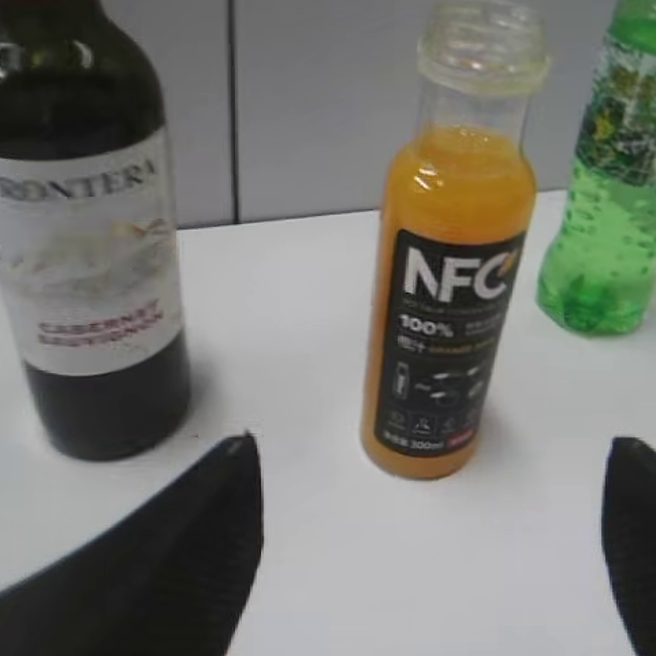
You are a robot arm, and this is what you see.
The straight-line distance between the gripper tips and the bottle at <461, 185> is 4.6 inches.
